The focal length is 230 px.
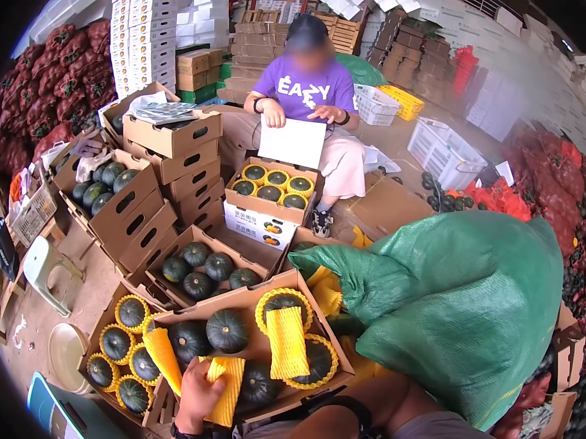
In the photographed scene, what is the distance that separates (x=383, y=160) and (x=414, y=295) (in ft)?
4.286

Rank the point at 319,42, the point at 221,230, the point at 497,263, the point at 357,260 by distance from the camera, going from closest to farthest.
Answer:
the point at 497,263
the point at 357,260
the point at 319,42
the point at 221,230

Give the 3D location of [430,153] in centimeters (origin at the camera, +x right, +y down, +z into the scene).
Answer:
(107.2, -52.2, 148.5)

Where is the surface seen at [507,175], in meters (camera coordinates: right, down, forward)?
(2.146, -0.448, 1.456)

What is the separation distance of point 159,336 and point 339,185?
0.853 meters

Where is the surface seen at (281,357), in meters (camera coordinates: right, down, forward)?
(-0.027, 0.261, 0.368)

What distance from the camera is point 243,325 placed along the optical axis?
0.423 metres

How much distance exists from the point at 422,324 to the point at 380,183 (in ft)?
3.678

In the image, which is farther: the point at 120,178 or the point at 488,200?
the point at 488,200

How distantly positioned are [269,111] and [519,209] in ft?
6.635

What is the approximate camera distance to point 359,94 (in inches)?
76.10

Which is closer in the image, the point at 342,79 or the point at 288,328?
the point at 288,328

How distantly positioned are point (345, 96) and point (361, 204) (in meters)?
0.564

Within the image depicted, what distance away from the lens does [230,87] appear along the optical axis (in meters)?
1.386

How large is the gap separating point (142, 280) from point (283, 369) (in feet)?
1.800

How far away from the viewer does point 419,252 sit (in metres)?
0.465

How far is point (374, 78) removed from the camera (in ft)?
7.013

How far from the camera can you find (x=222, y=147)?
3.469ft

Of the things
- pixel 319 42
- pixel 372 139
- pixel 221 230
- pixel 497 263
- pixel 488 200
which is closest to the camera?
pixel 497 263

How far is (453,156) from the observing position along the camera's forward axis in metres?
1.271

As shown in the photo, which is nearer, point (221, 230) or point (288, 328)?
point (288, 328)

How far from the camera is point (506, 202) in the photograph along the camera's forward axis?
126.3cm

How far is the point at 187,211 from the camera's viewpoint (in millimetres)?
793
